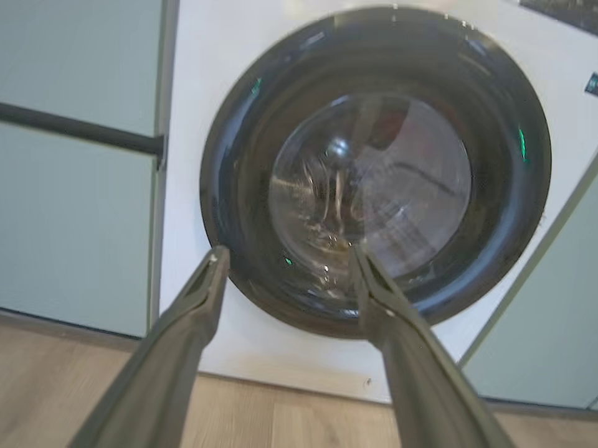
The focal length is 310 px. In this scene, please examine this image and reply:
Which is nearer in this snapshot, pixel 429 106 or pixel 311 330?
pixel 429 106

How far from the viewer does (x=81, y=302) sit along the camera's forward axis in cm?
58.3

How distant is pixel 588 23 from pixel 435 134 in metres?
0.227

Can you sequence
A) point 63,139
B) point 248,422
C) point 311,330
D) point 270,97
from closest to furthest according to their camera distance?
point 270,97 < point 63,139 < point 311,330 < point 248,422

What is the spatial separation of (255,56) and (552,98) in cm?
40.1

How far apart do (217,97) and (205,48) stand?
0.058 metres

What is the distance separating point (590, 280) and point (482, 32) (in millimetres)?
522

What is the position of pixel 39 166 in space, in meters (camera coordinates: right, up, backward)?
(-0.399, 0.088, -0.450)

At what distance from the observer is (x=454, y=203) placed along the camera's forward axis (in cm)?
46.8

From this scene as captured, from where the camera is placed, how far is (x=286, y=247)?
50.7 cm

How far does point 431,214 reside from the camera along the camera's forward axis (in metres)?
0.487

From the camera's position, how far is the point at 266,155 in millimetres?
429

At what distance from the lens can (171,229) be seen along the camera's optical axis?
0.486 metres

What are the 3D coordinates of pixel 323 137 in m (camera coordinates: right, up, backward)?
(0.036, 0.125, -0.438)

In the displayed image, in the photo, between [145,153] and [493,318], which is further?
[493,318]

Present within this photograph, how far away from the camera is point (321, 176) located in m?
0.471

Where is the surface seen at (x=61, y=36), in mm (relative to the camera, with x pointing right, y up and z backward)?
(-302, 239, -364)

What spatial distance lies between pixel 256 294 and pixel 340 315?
0.149m

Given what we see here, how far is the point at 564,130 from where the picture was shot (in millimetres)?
420

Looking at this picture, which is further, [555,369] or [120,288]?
[555,369]

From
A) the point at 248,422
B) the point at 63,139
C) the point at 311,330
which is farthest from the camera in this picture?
the point at 248,422

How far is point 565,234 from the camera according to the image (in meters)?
0.513

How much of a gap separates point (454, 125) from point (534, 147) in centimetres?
10.9
